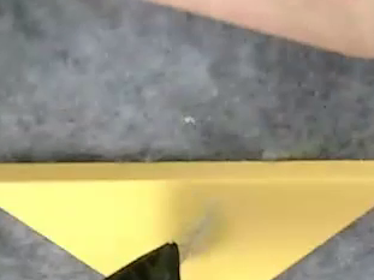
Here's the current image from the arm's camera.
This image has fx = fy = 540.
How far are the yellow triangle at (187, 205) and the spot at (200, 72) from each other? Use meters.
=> 0.031 meters.
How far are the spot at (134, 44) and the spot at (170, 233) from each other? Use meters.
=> 0.046 meters.
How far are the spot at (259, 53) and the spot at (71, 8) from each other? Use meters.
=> 0.040 meters.
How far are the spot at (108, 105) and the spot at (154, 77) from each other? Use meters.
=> 0.012 meters.
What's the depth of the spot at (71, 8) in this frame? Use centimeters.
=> 11.5 centimeters.
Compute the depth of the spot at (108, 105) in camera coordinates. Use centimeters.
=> 12.4 centimeters.
